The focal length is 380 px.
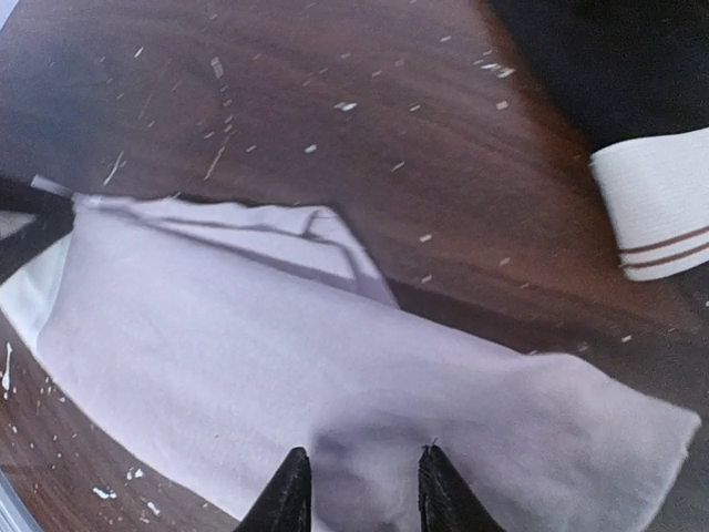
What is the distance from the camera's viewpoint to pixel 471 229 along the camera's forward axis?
0.101m

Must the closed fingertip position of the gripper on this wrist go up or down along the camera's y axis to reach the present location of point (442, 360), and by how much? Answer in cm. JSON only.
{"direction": "up", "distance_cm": 2.9}

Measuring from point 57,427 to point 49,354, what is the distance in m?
0.038

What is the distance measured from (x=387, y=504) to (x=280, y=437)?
0.123ft

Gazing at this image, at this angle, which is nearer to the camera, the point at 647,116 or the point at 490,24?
the point at 647,116

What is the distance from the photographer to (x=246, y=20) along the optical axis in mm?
130

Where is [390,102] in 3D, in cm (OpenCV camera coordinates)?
(1.0, -5.1, 11.1)

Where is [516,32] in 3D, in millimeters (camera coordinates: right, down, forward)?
(50, -73, 96)

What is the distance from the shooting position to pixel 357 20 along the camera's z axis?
0.385ft

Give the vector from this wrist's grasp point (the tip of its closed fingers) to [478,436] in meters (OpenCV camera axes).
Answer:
(0.031, -0.008, 0.000)

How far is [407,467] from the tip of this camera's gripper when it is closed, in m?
0.012

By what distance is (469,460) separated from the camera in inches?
3.59

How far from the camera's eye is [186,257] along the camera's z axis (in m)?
0.120

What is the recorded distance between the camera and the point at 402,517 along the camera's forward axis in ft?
0.298

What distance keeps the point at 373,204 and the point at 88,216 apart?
127 mm

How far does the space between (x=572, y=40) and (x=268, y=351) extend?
130 mm

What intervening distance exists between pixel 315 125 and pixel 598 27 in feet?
0.308

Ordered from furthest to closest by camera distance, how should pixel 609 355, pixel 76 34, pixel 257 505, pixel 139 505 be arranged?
pixel 76 34 > pixel 139 505 > pixel 609 355 > pixel 257 505

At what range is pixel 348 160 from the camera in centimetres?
11.2

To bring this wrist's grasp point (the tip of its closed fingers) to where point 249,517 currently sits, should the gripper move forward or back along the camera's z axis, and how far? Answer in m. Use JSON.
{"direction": "back", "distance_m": 0.032}

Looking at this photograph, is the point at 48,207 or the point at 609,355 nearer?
the point at 609,355

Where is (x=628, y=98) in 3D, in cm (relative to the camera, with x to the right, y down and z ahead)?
(7.2, -4.4, 7.6)

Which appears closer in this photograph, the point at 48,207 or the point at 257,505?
the point at 257,505

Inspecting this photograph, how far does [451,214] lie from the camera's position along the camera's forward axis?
0.103 m

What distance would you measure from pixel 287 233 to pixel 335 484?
7.7 cm

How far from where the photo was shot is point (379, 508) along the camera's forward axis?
0.304 ft

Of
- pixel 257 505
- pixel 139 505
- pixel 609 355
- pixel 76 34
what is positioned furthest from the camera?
pixel 76 34
